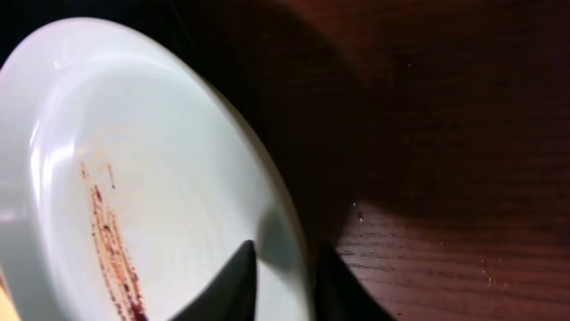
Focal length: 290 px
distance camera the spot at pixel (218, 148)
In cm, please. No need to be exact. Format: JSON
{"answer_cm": 10}
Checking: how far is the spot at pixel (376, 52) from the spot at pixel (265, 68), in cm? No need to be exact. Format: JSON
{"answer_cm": 4}
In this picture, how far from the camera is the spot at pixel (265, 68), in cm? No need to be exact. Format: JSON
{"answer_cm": 11}
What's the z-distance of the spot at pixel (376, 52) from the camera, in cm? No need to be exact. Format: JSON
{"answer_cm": 10}
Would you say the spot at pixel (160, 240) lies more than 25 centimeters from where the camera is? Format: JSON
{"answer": false}
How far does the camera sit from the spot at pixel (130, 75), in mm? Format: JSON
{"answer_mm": 110}
